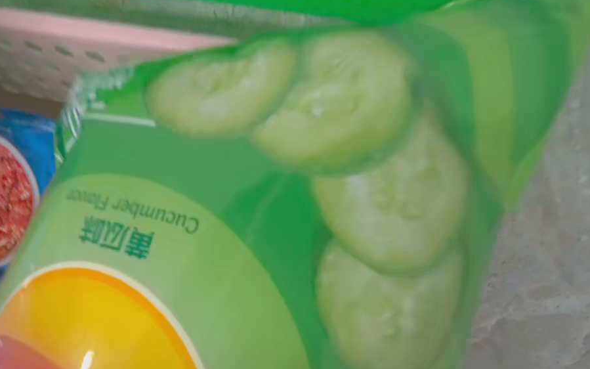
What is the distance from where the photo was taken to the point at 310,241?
0.096 metres

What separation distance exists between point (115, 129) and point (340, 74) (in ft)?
0.172

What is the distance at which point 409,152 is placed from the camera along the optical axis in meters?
0.104

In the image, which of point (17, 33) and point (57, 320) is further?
point (17, 33)

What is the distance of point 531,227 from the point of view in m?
0.240

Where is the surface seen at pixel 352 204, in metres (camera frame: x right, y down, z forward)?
(0.012, 0.005, 0.099)

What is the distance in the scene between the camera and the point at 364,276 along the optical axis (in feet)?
0.310

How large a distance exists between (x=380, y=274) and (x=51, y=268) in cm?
7.0

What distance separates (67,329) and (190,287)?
0.026 metres

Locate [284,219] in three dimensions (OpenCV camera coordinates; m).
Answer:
(-0.003, 0.008, 0.095)

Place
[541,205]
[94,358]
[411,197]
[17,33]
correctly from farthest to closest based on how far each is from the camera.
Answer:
1. [541,205]
2. [17,33]
3. [411,197]
4. [94,358]

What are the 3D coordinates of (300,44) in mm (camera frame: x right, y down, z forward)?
(0, -29, 111)

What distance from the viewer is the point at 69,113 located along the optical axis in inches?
4.38

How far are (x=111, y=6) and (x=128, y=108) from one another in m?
0.201

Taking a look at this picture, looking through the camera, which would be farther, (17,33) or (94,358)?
(17,33)

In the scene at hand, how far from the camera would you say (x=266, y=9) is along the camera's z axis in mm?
266

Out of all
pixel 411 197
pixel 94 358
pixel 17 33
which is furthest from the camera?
pixel 17 33

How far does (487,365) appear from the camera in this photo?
0.736 feet

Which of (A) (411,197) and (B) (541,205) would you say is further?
(B) (541,205)

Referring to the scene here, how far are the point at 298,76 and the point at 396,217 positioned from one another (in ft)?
0.119

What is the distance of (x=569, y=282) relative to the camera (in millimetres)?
234

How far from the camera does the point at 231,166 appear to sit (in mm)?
97

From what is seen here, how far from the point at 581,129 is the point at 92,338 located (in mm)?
251
